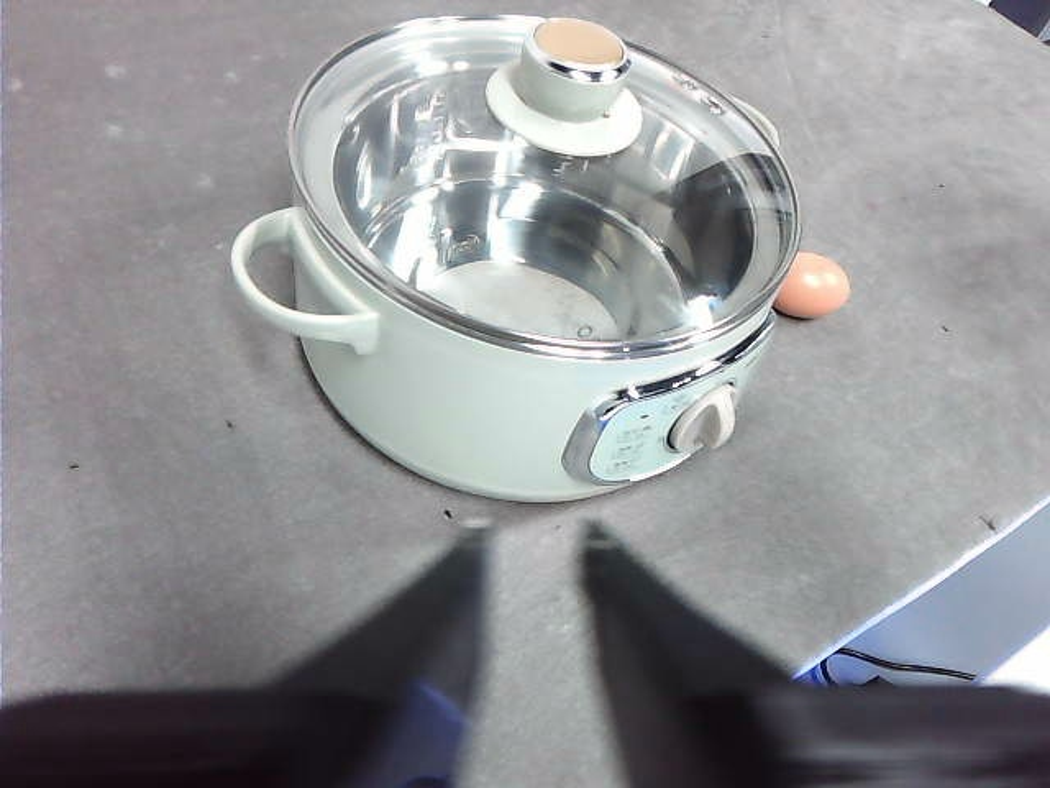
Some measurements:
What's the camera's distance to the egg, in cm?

49.9

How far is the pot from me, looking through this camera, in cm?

46.7

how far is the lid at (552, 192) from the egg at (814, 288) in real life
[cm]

19.1

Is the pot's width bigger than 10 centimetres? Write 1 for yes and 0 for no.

1

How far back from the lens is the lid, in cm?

44.2

